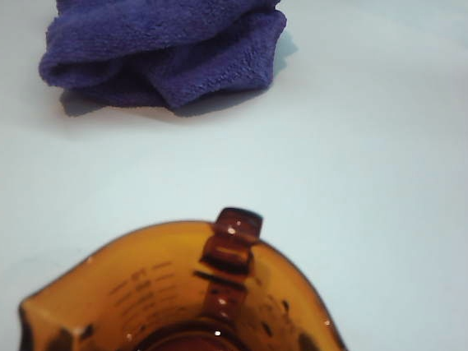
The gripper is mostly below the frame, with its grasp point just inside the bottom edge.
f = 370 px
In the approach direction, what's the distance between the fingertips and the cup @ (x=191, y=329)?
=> 0.021 metres
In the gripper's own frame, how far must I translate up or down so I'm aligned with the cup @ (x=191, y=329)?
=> down 0.021 metres
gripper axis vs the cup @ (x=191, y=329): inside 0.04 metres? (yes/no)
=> yes
